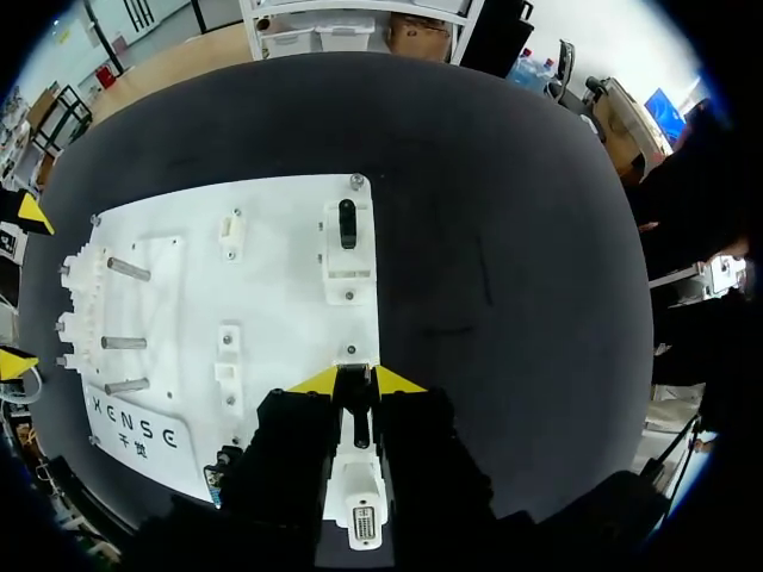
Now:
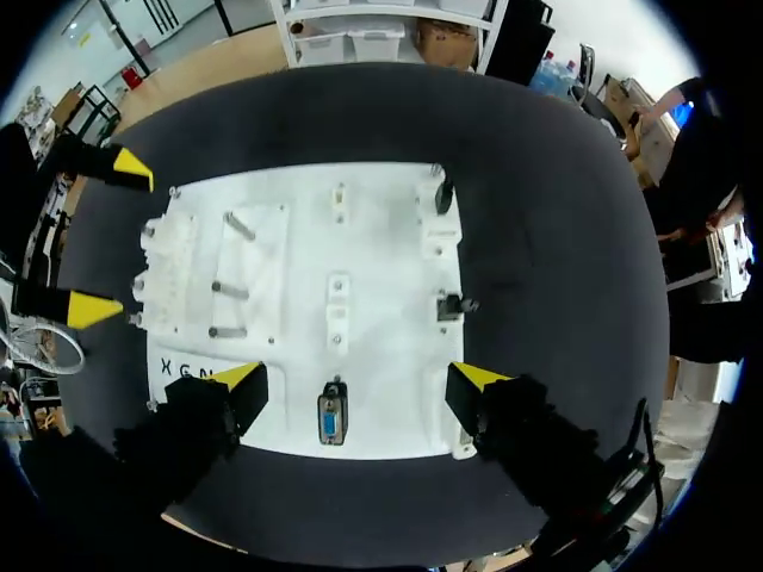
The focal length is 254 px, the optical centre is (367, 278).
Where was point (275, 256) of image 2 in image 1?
[168, 301]
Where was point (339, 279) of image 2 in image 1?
[227, 331]
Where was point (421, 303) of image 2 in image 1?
[325, 362]
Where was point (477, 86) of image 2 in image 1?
[430, 79]
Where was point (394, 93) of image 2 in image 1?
[325, 90]
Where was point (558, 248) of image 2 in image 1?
[522, 276]
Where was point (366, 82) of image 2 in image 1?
[296, 80]
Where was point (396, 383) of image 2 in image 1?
hidden
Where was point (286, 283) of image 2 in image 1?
[180, 331]
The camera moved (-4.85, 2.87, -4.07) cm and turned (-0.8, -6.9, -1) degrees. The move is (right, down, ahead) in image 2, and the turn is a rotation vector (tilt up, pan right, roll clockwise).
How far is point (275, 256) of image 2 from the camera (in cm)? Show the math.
Same point in image 1: (168, 301)
Lens distortion: too large to triangulate
Depth by eye ≈ 19.1 cm
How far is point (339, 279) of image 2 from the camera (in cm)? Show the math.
Same point in image 1: (227, 331)
Lens distortion: too large to triangulate
Depth by eye ≈ 19.0 cm
